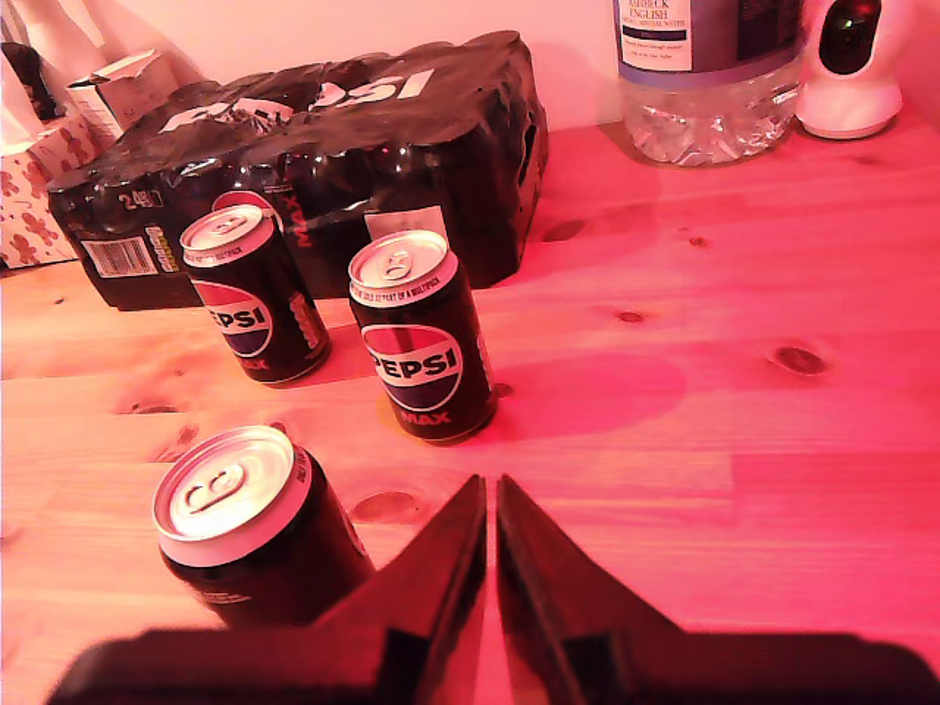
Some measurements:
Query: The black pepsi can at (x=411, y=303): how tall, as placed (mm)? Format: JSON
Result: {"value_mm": 115}
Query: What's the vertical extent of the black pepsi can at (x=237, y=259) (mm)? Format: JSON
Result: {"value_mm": 115}
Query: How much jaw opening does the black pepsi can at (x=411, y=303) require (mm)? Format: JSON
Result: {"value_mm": 62}
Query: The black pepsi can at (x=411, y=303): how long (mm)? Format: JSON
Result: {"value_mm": 123}
